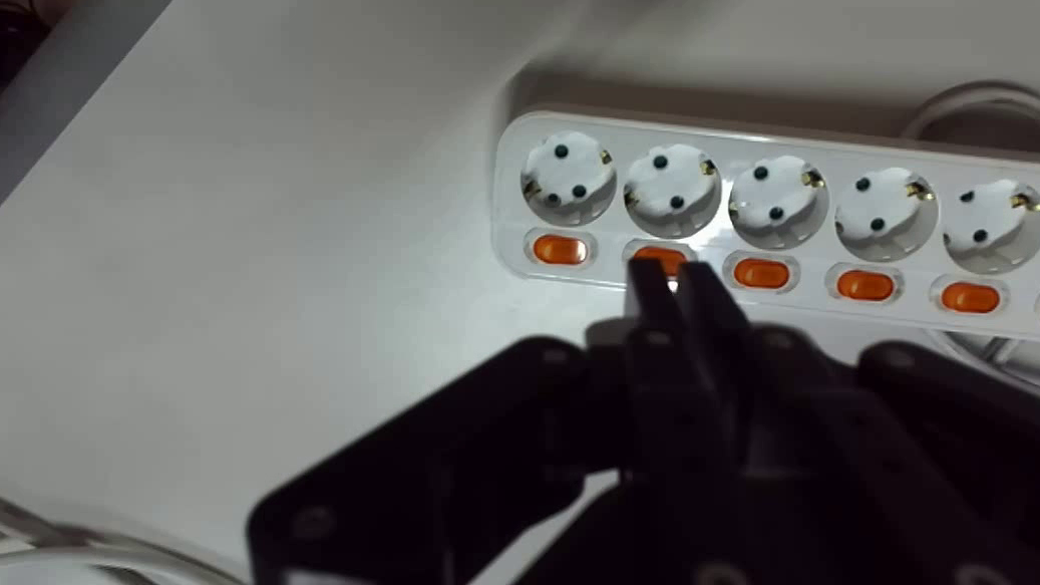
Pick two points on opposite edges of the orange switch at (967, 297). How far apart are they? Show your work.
Actual span ≈ 2.3 cm
Endpoints: (942, 293), (998, 303)
Apparent span = √((998 − 942)² + (303 − 293)²) = 57 px
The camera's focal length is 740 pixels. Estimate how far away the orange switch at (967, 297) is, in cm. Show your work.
Depth = focal length × actual span / apparent span = 740 × 2.3 / 57 = 29.9 cm
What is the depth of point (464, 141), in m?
0.337
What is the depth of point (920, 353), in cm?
12.1
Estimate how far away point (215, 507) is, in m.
0.396
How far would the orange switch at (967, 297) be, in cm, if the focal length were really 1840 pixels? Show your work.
Depth = focal length × actual span / apparent span = 1840 × 2.3 / 57 = 74.2 cm
